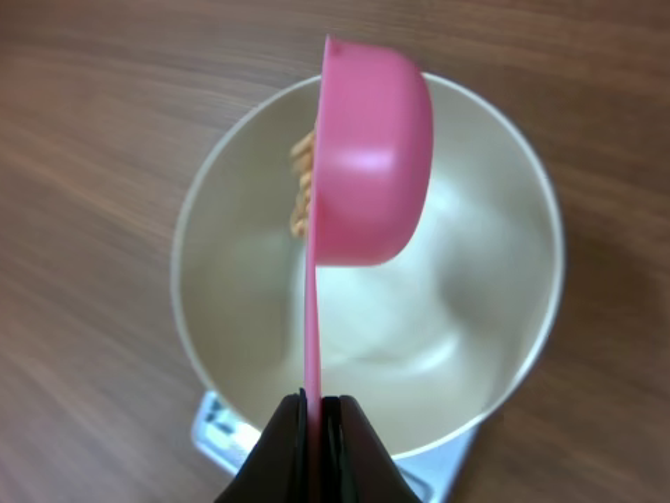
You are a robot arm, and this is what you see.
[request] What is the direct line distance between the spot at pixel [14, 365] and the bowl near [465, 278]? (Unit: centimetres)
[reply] ~38.1 centimeters
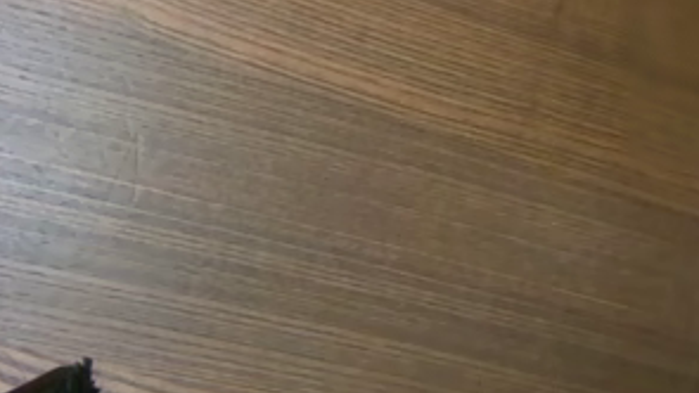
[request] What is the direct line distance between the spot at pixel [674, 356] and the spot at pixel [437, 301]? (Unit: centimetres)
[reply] ~9.9 centimeters
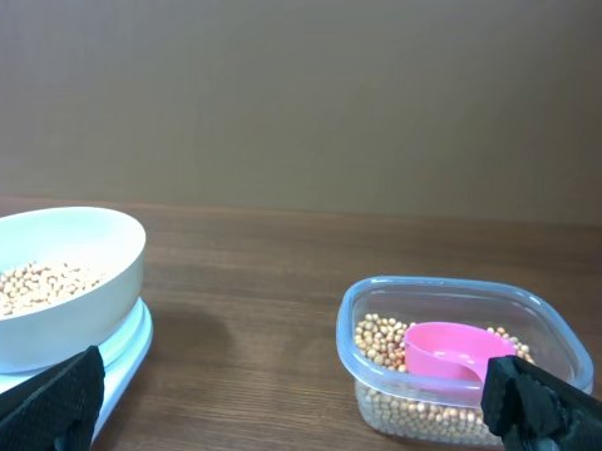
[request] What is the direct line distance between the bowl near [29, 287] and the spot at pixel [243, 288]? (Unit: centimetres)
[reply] ~19.9 centimeters
